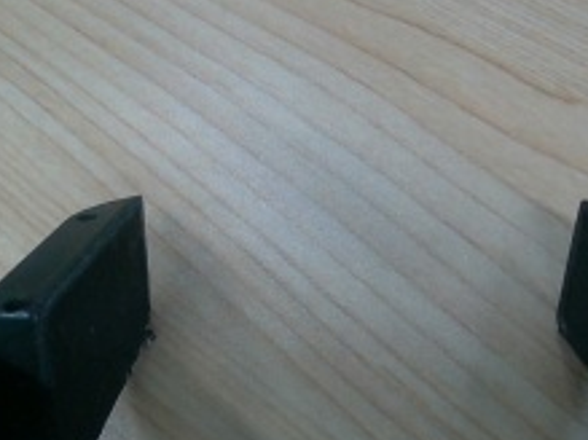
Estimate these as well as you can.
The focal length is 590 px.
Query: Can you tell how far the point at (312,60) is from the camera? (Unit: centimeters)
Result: approximately 13.3 cm
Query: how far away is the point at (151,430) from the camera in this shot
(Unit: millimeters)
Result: approximately 98 mm
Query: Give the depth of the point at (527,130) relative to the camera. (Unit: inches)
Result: approximately 4.9 in
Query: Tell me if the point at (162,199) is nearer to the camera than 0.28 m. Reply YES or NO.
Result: YES
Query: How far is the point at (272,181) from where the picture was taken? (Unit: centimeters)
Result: approximately 11.8 cm
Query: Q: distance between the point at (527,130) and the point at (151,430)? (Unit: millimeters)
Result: approximately 95 mm
